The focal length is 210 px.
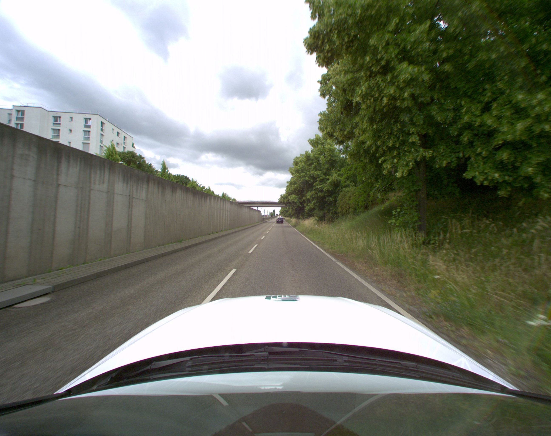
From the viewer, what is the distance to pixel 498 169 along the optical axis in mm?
4527

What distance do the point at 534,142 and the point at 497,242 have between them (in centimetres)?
244

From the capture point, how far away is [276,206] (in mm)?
68274

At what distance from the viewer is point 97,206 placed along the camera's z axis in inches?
260

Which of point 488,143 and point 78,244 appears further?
point 78,244

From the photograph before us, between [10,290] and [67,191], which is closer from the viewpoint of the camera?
[10,290]

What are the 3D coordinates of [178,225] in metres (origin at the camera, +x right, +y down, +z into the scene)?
(-5.82, 0.52, 11.93)

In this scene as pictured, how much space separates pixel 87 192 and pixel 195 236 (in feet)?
27.8

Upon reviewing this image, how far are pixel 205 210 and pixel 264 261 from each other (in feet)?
34.1

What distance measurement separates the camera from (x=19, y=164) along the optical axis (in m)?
4.59

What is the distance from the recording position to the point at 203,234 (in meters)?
15.8

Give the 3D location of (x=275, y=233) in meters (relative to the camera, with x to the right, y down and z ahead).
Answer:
(-0.37, 1.65, 20.50)

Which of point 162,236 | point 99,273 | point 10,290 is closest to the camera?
point 10,290

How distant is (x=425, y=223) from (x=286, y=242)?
7.61 meters

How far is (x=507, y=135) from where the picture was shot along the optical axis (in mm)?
4073

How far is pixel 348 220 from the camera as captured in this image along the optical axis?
16.0m

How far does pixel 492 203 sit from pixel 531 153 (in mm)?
3180

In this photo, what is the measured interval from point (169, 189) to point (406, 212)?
10818mm

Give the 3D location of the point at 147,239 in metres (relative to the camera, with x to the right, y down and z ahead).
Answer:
(-5.83, 0.99, 9.09)

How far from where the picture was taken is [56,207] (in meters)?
5.36

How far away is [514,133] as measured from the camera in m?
4.03

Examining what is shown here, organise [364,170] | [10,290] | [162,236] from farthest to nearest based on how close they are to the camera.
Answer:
[364,170]
[162,236]
[10,290]

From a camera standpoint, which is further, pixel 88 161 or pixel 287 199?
pixel 287 199
